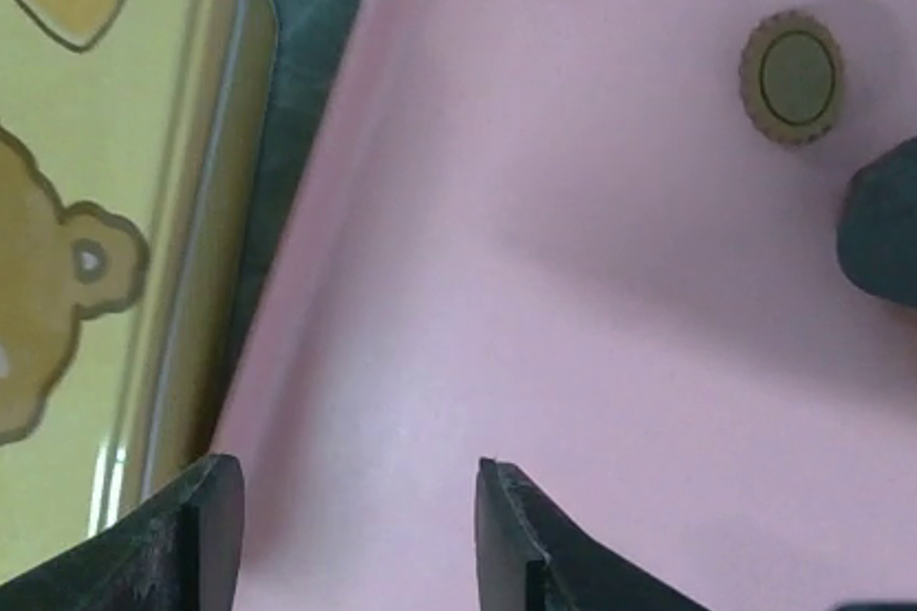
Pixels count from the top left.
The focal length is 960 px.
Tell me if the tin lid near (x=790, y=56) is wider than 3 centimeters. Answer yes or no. No
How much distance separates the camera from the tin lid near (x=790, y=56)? Roughly 17.6 centimeters.
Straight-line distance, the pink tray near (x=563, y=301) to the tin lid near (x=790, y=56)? 6.5 centimeters or so.
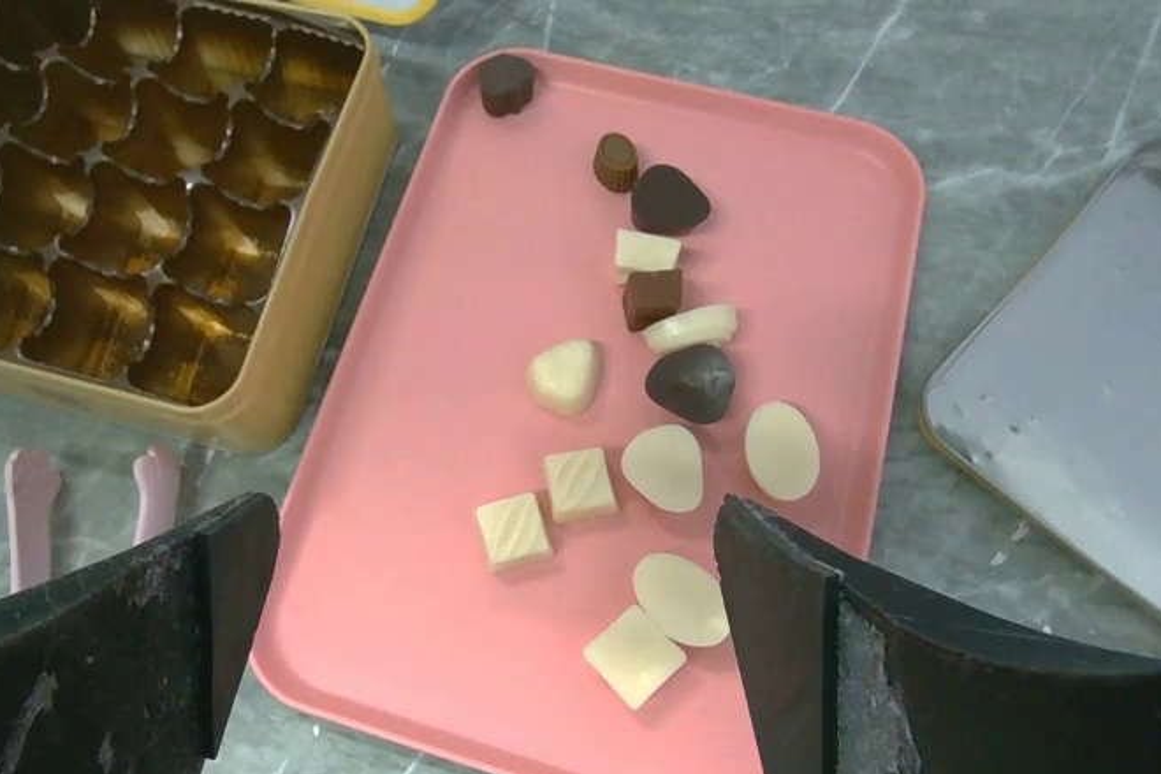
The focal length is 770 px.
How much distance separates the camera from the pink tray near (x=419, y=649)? Roughly 29.2 centimeters.
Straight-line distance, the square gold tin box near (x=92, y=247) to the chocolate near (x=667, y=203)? 24.6 centimeters or so.
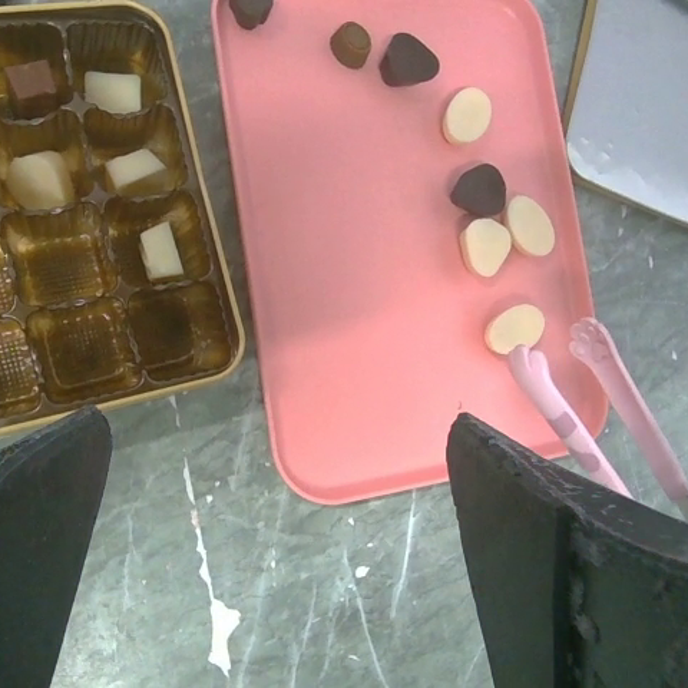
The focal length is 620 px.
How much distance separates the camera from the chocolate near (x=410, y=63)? Roughly 36.8 centimeters.
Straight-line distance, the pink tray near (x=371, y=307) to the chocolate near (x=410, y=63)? 14.8 centimeters or so.
